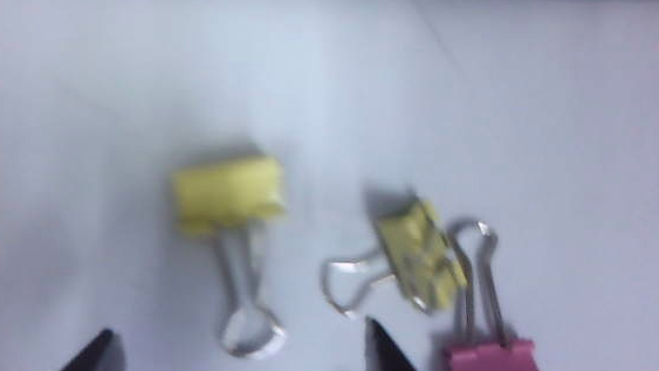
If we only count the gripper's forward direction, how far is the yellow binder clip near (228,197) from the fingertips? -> 4 centimeters.
